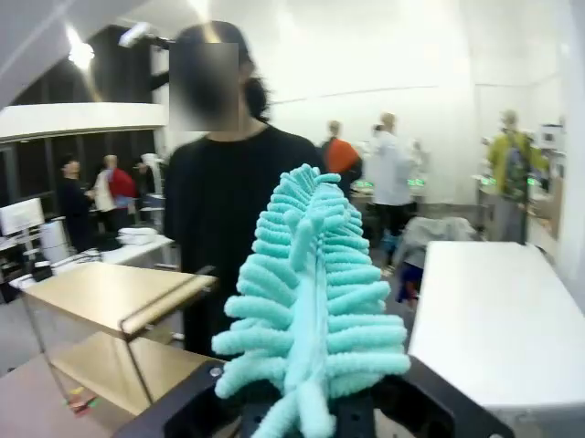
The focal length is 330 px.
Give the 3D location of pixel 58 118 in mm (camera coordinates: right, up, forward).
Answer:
(-4874, 2267, 5357)

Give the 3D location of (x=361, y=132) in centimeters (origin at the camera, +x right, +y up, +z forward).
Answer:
(120.4, 165.1, 552.8)

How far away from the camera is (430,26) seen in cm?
468.5

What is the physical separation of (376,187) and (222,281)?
264.3 cm

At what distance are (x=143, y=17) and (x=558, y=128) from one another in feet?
24.886

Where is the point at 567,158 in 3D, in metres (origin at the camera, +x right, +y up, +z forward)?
(1.280, 0.321, 1.128)

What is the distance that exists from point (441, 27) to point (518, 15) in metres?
1.668

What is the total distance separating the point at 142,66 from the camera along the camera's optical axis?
6417mm

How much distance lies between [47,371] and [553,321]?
5.103 ft

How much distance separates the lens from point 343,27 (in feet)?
16.469

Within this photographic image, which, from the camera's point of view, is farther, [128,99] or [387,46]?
[128,99]

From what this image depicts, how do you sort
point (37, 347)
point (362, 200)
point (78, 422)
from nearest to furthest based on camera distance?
point (78, 422)
point (37, 347)
point (362, 200)

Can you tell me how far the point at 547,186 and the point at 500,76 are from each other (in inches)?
151.11

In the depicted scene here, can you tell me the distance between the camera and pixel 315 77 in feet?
17.758

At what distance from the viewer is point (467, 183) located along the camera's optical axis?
533.4 cm

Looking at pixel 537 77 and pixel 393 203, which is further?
pixel 537 77

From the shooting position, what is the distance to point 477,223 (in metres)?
4.671

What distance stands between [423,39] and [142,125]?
20.352ft

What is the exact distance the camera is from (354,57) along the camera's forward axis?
5157 millimetres

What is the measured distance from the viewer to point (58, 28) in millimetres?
1590

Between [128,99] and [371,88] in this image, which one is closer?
[371,88]

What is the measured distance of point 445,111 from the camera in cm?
507.9

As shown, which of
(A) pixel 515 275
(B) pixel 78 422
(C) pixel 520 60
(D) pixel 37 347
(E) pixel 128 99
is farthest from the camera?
(E) pixel 128 99
